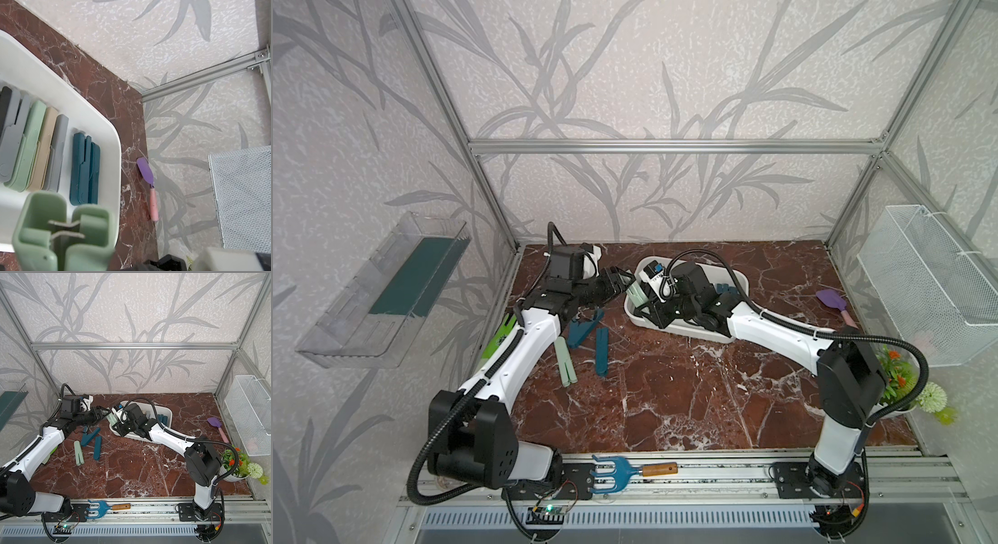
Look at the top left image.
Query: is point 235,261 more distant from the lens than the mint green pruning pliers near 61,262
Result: yes
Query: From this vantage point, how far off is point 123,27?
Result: 56.3 cm from the camera.
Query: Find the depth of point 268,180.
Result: 71.8 cm or so.
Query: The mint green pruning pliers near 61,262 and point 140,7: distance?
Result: Best guess: 54.3 cm.
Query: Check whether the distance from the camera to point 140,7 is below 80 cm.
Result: yes
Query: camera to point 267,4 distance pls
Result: Looks like 61.9 cm.
